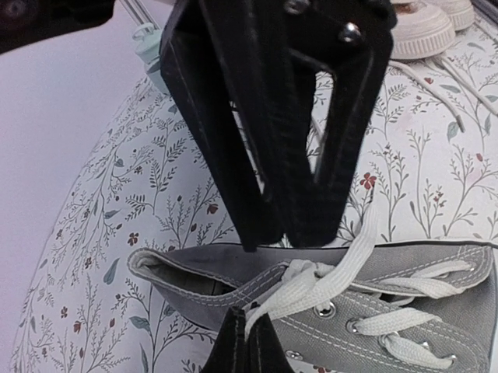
The bottle near x=145, y=34 would linger in the frame longest under a pan in which direction, left or right? -> left
With a depth crop keeping only points closer than some threshold, which of the bottle near x=145, y=34 or the grey shoe could be kept while the other is removed? -> the grey shoe
Nudging the bottle near x=145, y=34 sideways with fingers on its left side in the camera's view: away from the gripper or toward the gripper? -> toward the gripper
Scanning this photo from top to bottom, which do you reach first, the bottle near x=145, y=34 or the grey shoe? -> the bottle
